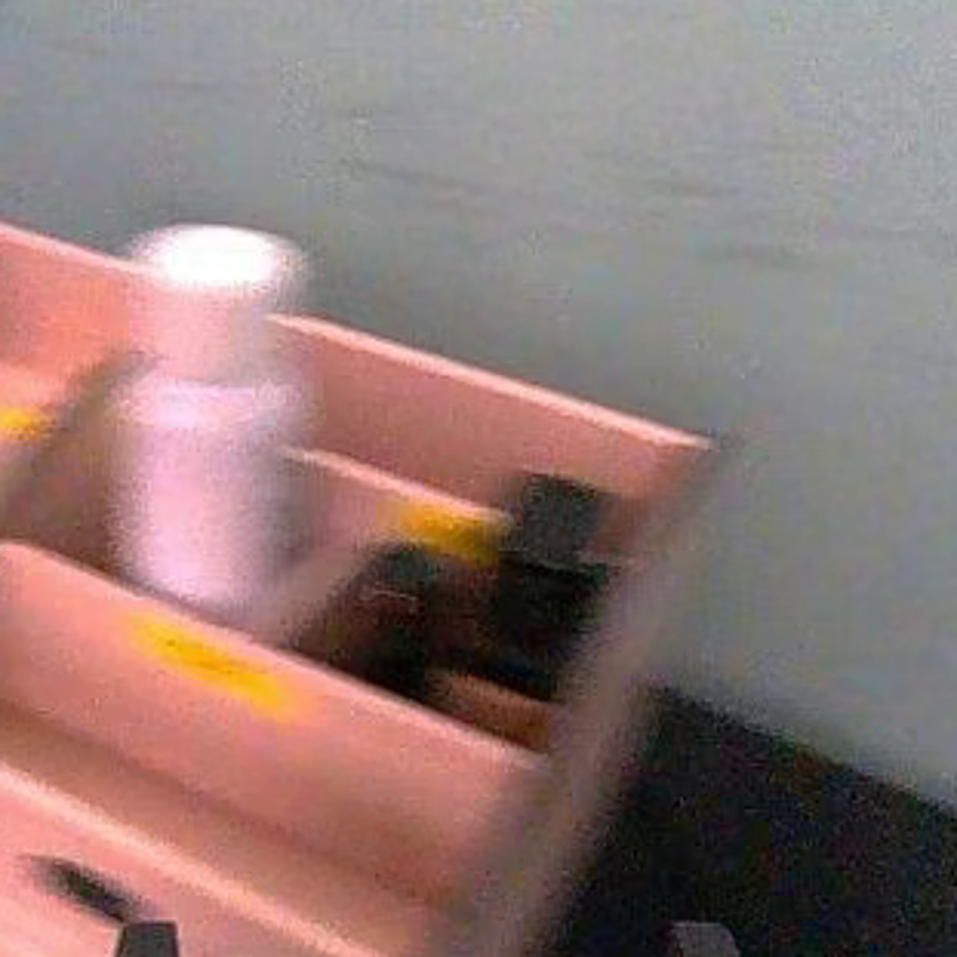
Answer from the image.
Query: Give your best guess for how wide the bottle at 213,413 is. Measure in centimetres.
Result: 4.5 centimetres
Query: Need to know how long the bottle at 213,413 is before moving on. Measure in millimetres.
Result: 99 millimetres
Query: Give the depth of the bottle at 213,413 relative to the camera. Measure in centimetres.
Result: 28.9 centimetres
